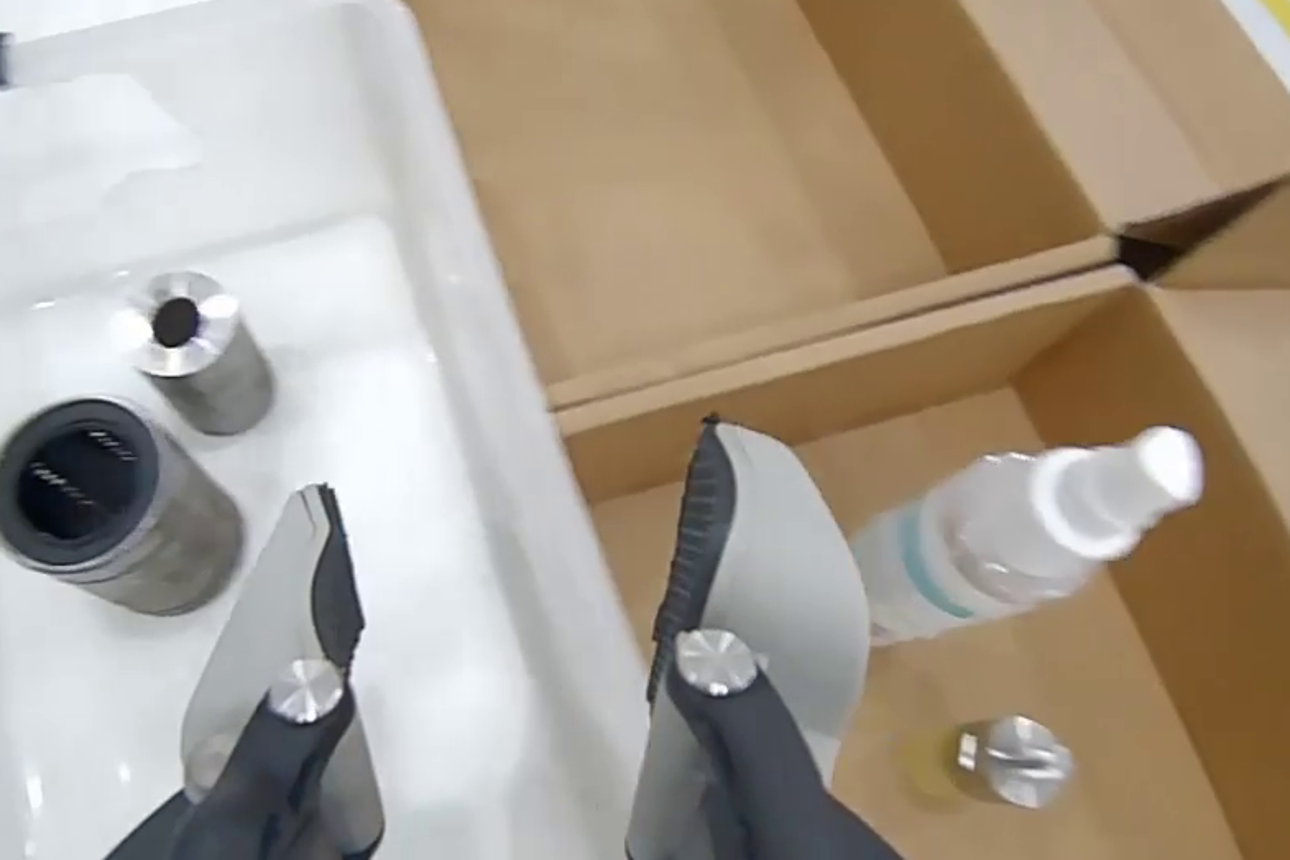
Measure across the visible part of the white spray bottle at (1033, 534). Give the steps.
Physical size ~ 3.7 cm
Endpoints: (1012, 453), (1051, 601)
Size in the image = sqrt((1051 - 1012)**2 + (601 - 453)**2) = 153 px
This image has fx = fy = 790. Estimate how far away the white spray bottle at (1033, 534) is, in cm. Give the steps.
Distance = focal length * physical size / size in the image = 790 * 3.7 / 153 = 19.1 cm
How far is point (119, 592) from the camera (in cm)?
23.2
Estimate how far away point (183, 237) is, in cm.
30.1
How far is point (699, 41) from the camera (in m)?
0.355
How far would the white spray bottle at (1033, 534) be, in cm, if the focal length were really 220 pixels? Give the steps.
Distance = focal length * physical size / size in the image = 220 * 3.7 / 153 = 5.3 cm
